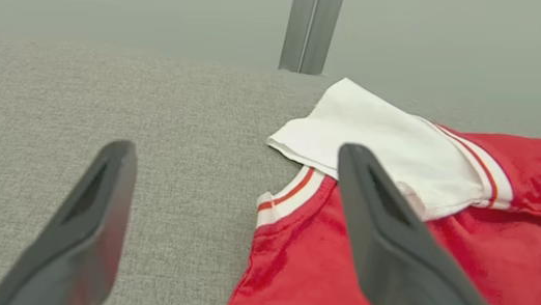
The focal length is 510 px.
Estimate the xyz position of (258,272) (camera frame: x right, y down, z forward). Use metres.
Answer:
(-0.006, 0.057, 0.246)

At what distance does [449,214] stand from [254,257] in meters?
0.130

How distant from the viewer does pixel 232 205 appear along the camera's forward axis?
0.294 meters

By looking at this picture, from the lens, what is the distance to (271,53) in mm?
808

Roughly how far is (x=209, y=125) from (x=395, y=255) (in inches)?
11.52

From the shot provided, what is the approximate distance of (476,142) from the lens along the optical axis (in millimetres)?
350

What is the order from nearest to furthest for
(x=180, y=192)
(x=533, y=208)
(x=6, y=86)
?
(x=180, y=192)
(x=533, y=208)
(x=6, y=86)

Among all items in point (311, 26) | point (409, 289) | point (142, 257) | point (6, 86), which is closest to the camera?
point (409, 289)

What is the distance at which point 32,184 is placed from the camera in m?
0.275

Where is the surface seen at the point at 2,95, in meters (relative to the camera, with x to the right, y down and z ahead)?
(-0.194, -0.041, 0.347)

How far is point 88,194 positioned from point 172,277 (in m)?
0.165

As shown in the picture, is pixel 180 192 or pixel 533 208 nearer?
pixel 180 192

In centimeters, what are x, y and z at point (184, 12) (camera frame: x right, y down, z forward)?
(-13.3, -21.6, 76.4)

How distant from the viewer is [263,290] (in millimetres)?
239

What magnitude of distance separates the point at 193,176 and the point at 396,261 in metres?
0.238

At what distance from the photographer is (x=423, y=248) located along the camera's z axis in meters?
0.080

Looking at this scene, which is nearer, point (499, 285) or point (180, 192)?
point (499, 285)

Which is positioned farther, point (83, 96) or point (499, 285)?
point (83, 96)

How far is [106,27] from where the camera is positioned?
768mm

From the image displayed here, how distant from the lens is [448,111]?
1.575 ft

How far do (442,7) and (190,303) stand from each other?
2.247 feet

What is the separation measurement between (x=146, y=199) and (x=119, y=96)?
12.3 cm

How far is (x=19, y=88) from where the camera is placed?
1.187 feet
